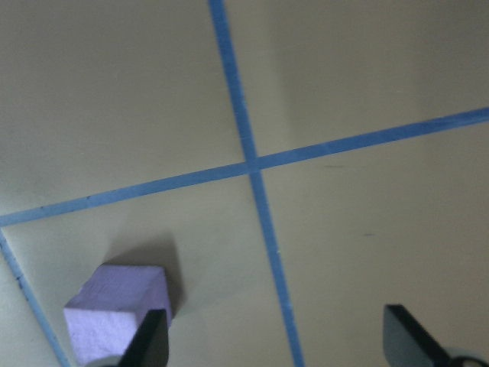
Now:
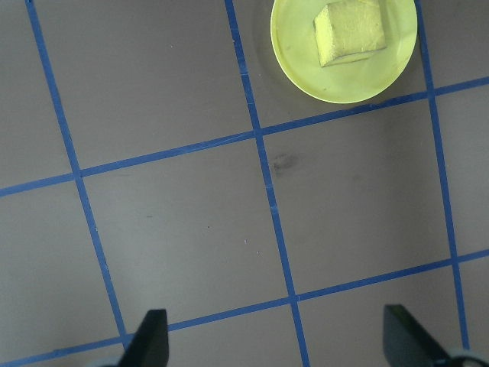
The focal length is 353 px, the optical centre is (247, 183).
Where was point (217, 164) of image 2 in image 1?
out of view
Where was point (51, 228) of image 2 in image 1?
[208, 247]
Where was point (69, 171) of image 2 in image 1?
[241, 160]
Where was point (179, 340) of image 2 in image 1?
out of view
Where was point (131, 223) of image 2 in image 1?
[336, 244]
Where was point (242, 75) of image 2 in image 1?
out of view
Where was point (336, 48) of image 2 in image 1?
out of view
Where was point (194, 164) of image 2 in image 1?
[468, 149]
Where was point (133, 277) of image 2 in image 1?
[330, 320]
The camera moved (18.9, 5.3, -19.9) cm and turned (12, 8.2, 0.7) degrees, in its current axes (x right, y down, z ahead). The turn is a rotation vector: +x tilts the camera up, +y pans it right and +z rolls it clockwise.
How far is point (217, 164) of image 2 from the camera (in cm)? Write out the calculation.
Match in image 1: out of view, so can't triangulate
Depth ≈ 46.9 cm
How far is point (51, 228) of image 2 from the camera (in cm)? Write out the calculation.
Match in image 1: (208, 247)
Lens distortion: small
With the camera's turn undone = (208, 247) rotated by (-12, -8.2, -0.7) degrees = (153, 332)
Parallax in y = 332 − 228 = 104 px
Pixels from centre = 332 − 183 = 149 px
Depth = (focal length × move down − pixels from centre × move ahead) ÷ parallax = (353 × 5.3 − 149 × (-19.9)) ÷ 104 = (1870.9 − (-2965.1)) ÷ 104 = 4836 ÷ 104 = 46.5 cm
